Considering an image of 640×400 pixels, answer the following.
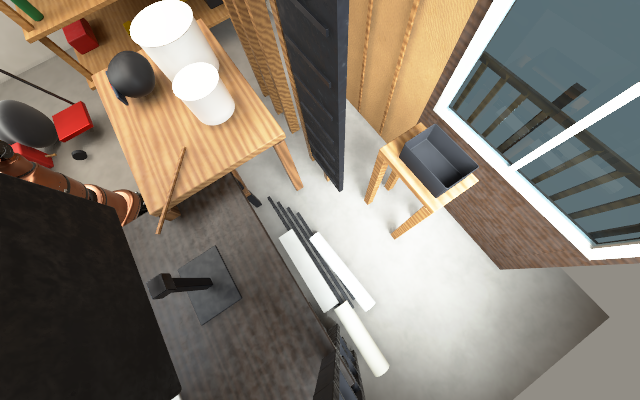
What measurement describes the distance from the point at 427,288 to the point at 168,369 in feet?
5.978

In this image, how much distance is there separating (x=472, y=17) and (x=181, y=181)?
171.2 centimetres

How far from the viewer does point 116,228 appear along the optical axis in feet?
3.214

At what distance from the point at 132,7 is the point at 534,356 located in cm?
535.9

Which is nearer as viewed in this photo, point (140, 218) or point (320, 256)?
point (140, 218)

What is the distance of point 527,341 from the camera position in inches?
70.74

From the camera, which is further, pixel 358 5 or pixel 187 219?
pixel 358 5

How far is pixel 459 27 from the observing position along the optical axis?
3.736ft

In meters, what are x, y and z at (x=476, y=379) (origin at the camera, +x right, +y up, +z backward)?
(1.150, -1.319, -1.751)

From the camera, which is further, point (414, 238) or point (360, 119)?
point (360, 119)

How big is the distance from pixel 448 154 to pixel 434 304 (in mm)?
1300

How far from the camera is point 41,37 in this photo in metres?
2.070

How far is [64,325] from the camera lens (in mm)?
611

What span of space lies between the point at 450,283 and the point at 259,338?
1557mm

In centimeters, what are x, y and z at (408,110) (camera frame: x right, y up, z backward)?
(67.4, 68.2, -181.6)

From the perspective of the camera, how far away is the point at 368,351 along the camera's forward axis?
1.802m

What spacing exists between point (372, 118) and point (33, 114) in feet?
11.555

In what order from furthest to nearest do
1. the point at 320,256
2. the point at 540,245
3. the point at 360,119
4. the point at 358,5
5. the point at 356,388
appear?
the point at 360,119 → the point at 320,256 → the point at 358,5 → the point at 540,245 → the point at 356,388

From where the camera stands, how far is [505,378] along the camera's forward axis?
5.704ft

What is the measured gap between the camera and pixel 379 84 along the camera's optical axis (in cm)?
194.6

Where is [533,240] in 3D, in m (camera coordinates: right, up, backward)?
(1.332, -0.253, -1.487)

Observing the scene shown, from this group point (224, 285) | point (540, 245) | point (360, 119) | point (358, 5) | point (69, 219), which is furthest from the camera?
point (360, 119)

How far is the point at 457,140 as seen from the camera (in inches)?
61.40
